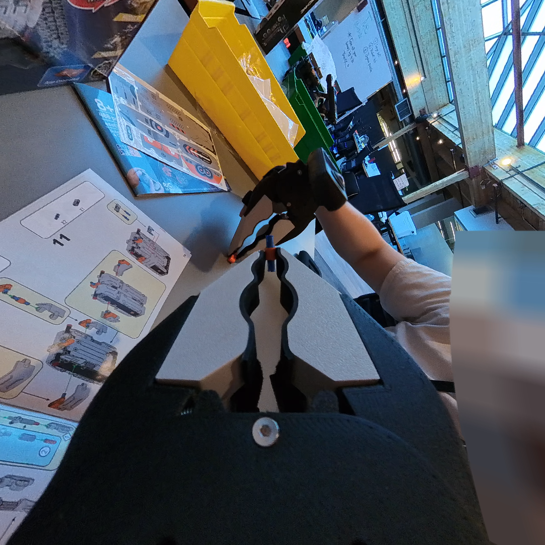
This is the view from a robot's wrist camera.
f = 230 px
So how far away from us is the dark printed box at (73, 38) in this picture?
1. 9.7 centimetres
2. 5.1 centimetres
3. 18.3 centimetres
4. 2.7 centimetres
3. 18.3 centimetres

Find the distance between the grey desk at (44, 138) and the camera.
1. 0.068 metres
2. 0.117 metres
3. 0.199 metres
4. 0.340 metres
3. 0.199 metres

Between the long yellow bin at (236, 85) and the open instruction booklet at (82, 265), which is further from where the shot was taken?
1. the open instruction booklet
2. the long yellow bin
2. the long yellow bin

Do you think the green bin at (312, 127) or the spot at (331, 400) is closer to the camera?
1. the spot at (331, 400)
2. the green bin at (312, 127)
1. the spot at (331, 400)

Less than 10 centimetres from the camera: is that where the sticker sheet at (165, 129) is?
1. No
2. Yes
1. No

